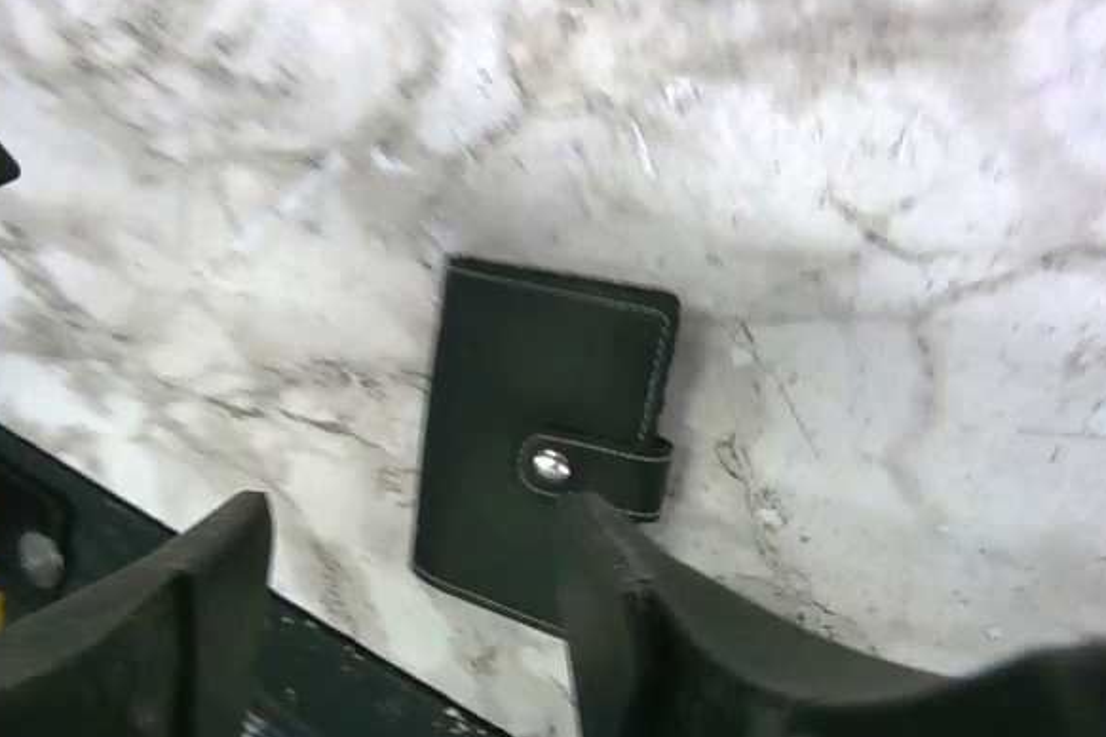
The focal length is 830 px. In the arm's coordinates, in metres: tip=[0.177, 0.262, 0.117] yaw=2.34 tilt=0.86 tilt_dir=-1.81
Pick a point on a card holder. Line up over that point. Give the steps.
Card holder: pixel (555, 340)
Where the gripper would land: (607, 421)
Error right in the image ≈ -0.015 m
Error up in the image ≈ 0.022 m
Image right, in the arm's axes = (cos(yaw), sin(yaw)) = (cos(2.34), sin(2.34)) = (-0.696, 0.718)
Image up, in the arm's axes = (-sin(yaw), cos(yaw)) = (-0.718, -0.696)
Move = error right · image right + error up · image up = -0.015 · (-0.696, 0.718) + 0.022 · (-0.718, -0.696) = (-0.005, -0.026) m
Target = tip + move = (0.177, 0.262) + (-0.005, -0.026) = (0.172, 0.236) m
Distance to move = √((-0.005)² + (-0.026)²) = 0.026 m
Lined up before the move (within 0.02 m)? 0.026 ≥ 0.02, so no
